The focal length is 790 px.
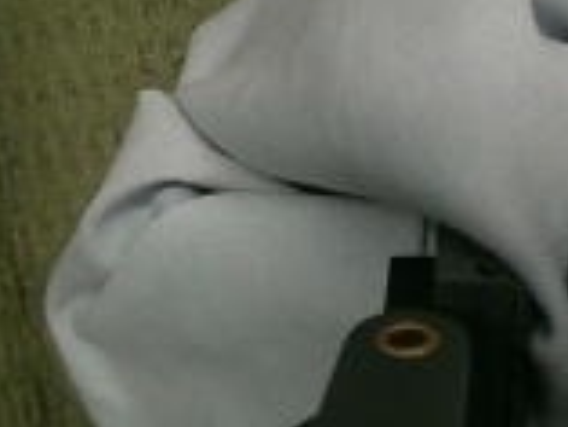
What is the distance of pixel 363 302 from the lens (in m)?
0.118

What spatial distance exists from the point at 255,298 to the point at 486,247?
48 millimetres

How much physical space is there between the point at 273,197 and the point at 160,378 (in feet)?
0.148

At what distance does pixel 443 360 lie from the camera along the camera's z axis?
0.070m

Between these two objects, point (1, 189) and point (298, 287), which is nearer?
point (298, 287)

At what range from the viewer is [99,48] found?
1.153 ft

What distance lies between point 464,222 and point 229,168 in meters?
0.056

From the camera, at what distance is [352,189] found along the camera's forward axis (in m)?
0.110

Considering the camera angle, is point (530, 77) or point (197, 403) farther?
point (197, 403)

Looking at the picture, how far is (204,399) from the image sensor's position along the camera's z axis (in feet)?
0.486

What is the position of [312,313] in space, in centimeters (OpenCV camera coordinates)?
(0.5, 1.5, 12.3)

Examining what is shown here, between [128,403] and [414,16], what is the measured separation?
0.097m

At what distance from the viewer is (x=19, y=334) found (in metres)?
0.343

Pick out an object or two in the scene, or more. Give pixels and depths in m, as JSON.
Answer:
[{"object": "cloth", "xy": [432, 132], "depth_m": 0.091}]

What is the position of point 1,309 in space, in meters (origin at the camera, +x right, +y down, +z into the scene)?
(-0.108, 0.037, 0.336)

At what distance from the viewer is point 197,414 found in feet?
0.495

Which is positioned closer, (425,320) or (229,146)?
(425,320)

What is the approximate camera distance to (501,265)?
84 mm
